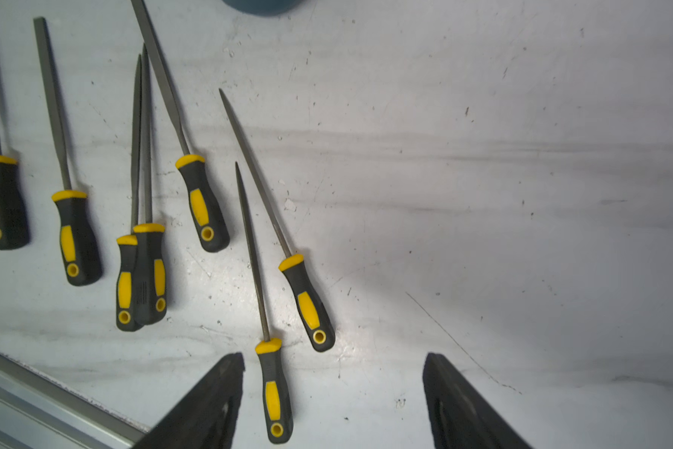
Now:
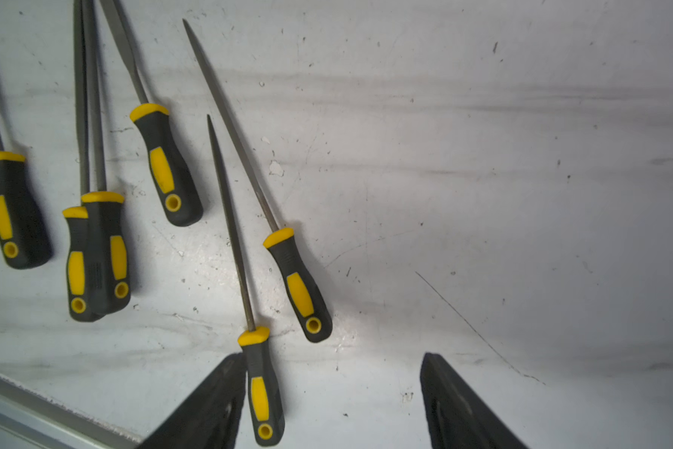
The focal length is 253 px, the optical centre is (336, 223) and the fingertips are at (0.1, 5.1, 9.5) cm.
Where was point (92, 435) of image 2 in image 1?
[124, 433]
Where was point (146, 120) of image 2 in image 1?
[188, 167]
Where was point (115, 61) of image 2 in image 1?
[164, 120]
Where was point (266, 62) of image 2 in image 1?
[283, 121]
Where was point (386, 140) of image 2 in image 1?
[380, 183]
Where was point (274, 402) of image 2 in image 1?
[285, 404]
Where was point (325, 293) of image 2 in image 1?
[329, 309]
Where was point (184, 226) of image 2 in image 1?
[214, 252]
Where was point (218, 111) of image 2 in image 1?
[244, 159]
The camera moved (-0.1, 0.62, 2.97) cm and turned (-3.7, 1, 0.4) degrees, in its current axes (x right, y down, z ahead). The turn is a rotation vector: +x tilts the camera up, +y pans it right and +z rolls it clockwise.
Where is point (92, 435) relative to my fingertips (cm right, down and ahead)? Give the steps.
In image 1: (124, 433)
Lens distortion: small
With the camera's turn undone = (124, 433) rotated by (3.7, -1, -0.4) degrees = (129, 411)
Parallax in x = 129 - 92 = 37 px
Pixels from centre = 129 - 336 = -207 px
Depth = (focal length * move right - pixels from centre * move ahead) / parallax = (253 * (-0.1) - (-207) * 2.97) / 37 = (-25.3 - (-614.79)) / 37 = 589.49 / 37 = 15.9 cm
Right of the camera ≈ -15.3 cm
Down from the camera ≈ 12.4 cm
From the fingertips = (right, down, depth) - fingertips = (-15.3, 12.4, 15.9) - (0.1, 5.1, 9.5) = (-15.4, 7.3, 6.4) cm
Between the fingers? no
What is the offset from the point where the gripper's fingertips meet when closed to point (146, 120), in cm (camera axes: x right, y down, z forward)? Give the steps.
In image 1: (188, 167)
Lens distortion: small
With the camera's turn undone = (188, 167) rotated by (3.7, -1, -0.4) degrees = (179, 150)
Parallax in x = 179 - 146 = 33 px
Pixels from centre = 179 - 336 = -157 px
Depth = (focal length * move right - pixels from centre * move ahead) / parallax = (253 * (-0.1) - (-157) * 2.97) / 33 = (-25.3 - (-466.29)) / 33 = 440.99 / 33 = 13.4 cm
Right of the camera ≈ -10.1 cm
Down from the camera ≈ -5.1 cm
From the fingertips = (right, down, depth) - fingertips = (-10.1, -5.1, 13.4) - (0.1, 5.1, 9.5) = (-10.2, -10.2, 3.9) cm
Between the fingers? no
